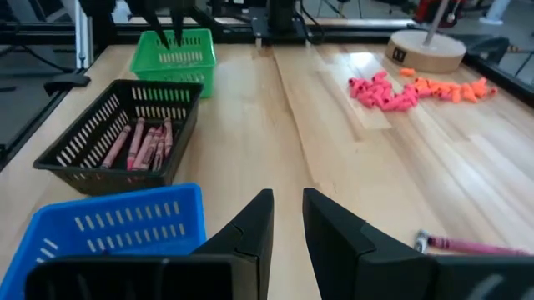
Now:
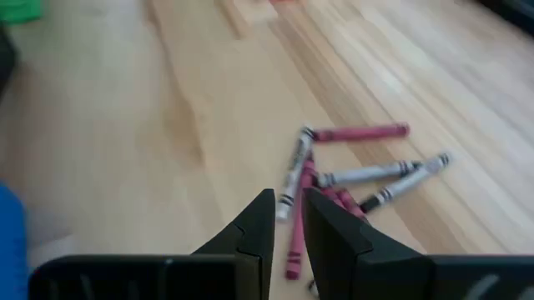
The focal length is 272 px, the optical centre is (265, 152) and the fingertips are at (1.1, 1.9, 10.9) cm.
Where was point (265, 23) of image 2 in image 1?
[380, 131]
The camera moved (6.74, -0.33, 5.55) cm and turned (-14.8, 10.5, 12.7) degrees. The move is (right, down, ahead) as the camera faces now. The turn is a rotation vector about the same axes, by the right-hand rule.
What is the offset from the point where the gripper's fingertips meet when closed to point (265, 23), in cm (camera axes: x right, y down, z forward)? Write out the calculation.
Match in image 1: (380, 131)
Lens distortion: small
Without the rotation = (380, 131) rotated by (14.8, -10.5, -12.7) degrees = (315, 41)
Disparity in x = 315 − 265 = 50 px
Pixels from centre = 315 − 265 = 50 px
Depth = (focal length × move right − pixels from centre × move ahead) / disparity = (272 × 6.74 − 50 × 5.55) / 50 = (1833.28 − 277.5) / 50 = 1555.78 / 50 = 31.1 cm
Right of the camera = (x − centre x) × depth / focal length = (265 − 265) × 31.1 / 272 = 0.0 cm
Down from the camera = (y − centre y) × depth / focal length = (23 − 152) × 31.1 / 272 = -14.7 cm
From the fingertips = (right, down, depth) − fingertips = (0.0, -14.7, 31.1) − (1.1, 1.9, 10.9) = (-1.1, -16.6, 20.2) cm
Between the fingers? no
